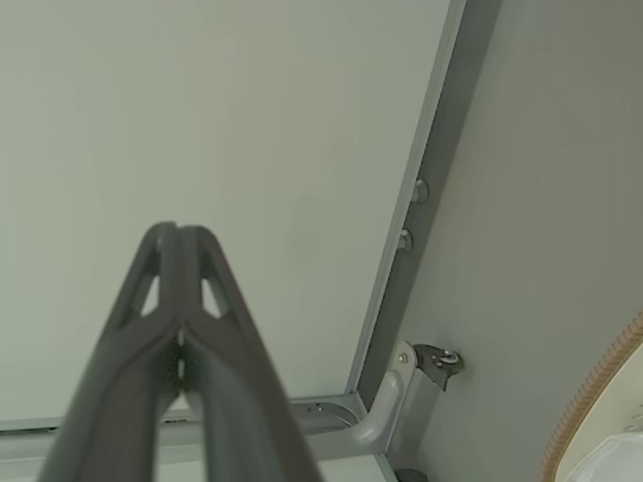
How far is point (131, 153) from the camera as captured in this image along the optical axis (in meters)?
0.698

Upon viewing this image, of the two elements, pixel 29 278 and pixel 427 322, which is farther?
pixel 427 322

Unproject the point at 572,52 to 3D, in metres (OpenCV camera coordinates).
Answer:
(0.254, -0.198, 0.679)

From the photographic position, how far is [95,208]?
28.46 inches

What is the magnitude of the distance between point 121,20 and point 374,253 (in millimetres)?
500

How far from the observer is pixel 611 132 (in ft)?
2.111

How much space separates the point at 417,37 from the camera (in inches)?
28.94

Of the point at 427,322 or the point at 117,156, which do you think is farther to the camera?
the point at 427,322

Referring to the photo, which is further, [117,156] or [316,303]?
[316,303]

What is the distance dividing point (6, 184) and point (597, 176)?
0.652 meters

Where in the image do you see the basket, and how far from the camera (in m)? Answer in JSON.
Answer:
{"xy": [612, 361], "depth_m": 0.472}

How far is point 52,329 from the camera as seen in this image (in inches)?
31.90

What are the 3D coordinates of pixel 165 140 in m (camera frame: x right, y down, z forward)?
(-0.190, -0.124, 0.704)

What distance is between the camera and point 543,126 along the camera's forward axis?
0.725 metres

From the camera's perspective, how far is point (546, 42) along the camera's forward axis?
71.1 cm

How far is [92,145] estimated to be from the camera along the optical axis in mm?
673

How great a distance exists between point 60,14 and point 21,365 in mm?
539

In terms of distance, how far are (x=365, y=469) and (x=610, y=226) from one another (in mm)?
505
